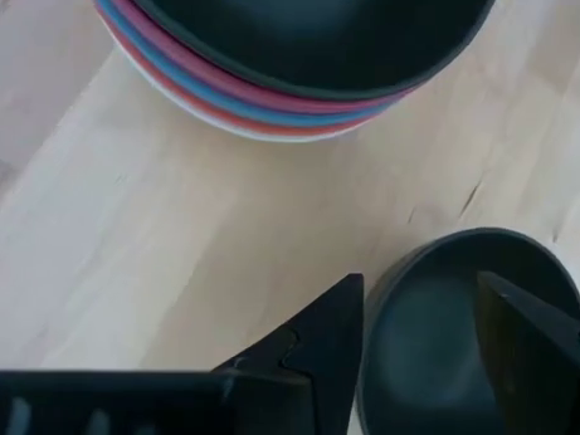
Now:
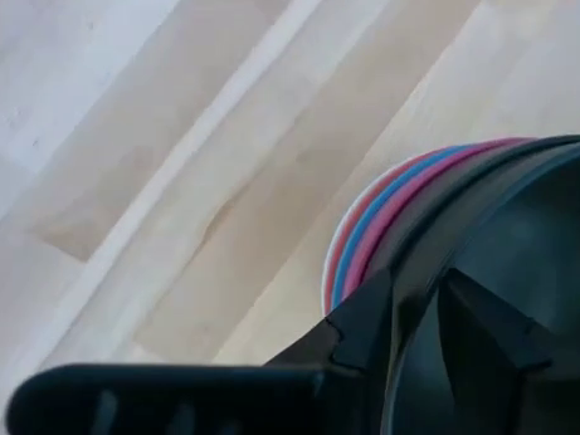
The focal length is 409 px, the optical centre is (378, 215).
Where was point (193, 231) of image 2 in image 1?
out of view
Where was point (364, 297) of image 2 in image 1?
on the gripper
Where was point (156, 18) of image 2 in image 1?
out of view
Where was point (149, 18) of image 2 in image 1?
out of view
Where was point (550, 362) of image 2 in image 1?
on the gripper
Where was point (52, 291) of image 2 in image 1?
out of view
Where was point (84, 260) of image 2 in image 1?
out of view
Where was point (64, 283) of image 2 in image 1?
out of view
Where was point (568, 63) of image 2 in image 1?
out of view
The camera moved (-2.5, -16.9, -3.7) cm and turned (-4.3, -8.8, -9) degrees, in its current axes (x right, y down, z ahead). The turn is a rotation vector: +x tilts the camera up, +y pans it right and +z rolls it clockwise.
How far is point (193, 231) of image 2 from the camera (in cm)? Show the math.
Match in image 1: out of view, so can't triangulate
Depth by eye: about 25.0 cm
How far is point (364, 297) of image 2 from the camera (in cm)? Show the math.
Match in image 1: it moves with the camera, so can't triangulate
Depth by eye: about 8.4 cm
